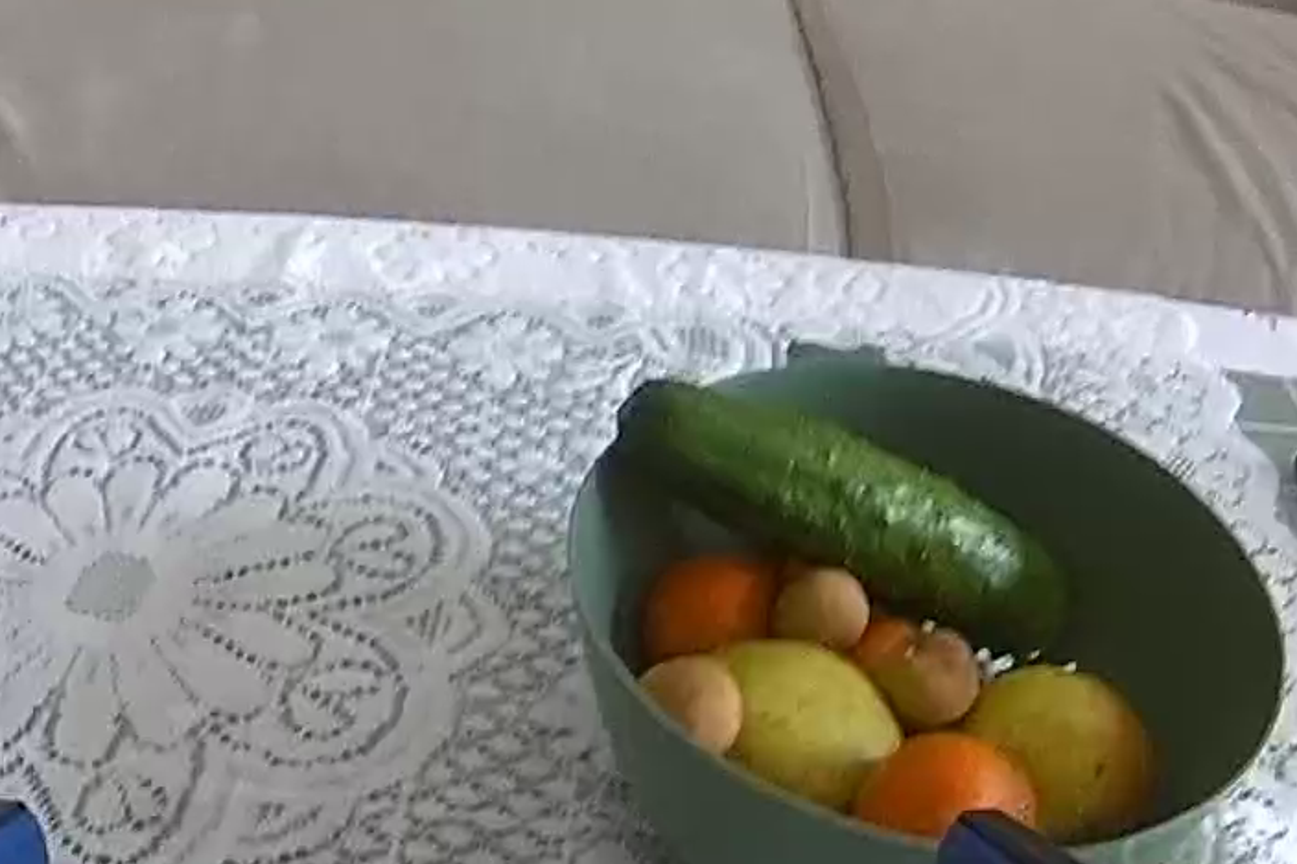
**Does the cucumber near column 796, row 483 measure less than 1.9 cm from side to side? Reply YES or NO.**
NO

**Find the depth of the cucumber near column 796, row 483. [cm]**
37.7 cm

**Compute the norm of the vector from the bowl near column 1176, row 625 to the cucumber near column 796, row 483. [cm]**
12.9 cm

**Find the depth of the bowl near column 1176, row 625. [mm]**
379 mm

